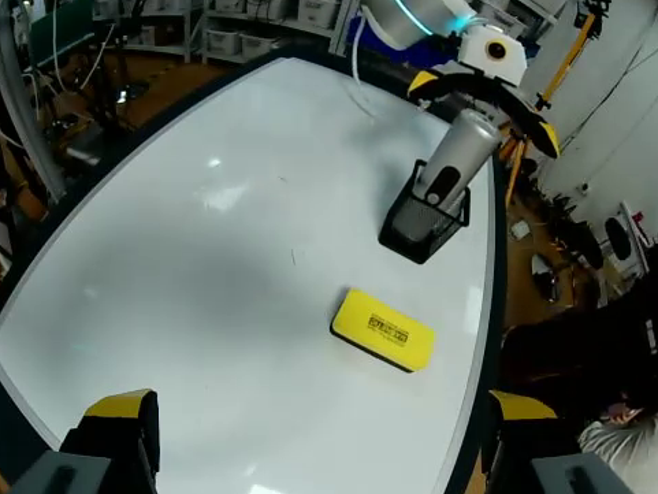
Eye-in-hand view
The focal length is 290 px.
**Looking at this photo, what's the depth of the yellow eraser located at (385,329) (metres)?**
0.282 metres

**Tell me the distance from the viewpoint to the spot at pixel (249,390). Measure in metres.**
0.242 metres

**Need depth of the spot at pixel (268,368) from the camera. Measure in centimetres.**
25.8 centimetres

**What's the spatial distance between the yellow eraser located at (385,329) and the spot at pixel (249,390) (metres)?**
0.148 metres

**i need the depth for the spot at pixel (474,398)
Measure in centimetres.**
28.5 centimetres

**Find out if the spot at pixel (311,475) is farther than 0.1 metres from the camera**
yes

